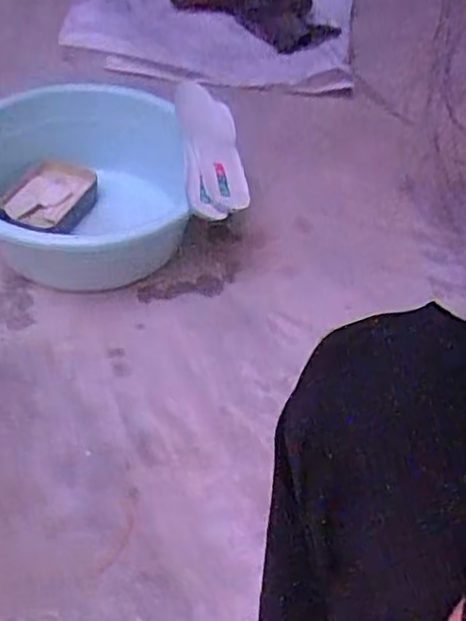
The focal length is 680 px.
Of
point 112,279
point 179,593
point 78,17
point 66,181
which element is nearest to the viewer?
point 179,593

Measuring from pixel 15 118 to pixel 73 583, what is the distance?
23.35 inches

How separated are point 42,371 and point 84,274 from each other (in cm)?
14.1

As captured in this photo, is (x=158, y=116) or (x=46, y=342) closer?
(x=46, y=342)

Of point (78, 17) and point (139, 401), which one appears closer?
point (139, 401)

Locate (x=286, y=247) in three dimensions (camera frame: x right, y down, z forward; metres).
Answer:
(0.073, -0.084, 0.937)

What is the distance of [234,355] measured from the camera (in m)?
0.806

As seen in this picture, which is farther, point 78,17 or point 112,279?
point 78,17

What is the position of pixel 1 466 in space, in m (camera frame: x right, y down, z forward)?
(-0.235, 0.158, 0.665)

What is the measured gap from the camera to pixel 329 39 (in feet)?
4.698

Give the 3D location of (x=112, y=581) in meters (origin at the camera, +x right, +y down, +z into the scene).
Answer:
(-0.110, 0.247, 0.593)

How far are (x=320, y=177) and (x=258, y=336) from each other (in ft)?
1.703

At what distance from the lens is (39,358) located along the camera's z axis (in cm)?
76.4

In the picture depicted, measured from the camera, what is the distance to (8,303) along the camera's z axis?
81.8cm

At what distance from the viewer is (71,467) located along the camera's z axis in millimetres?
671

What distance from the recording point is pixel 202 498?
661 millimetres

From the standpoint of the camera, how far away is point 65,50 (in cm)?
122.3

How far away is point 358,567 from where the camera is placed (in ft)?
1.310

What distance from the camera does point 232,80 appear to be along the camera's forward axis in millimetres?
1217

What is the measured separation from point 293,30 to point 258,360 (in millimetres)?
915

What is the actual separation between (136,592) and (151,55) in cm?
96.5

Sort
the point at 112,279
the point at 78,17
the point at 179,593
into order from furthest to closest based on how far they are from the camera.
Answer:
the point at 78,17 → the point at 112,279 → the point at 179,593

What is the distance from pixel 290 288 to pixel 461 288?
0.250m
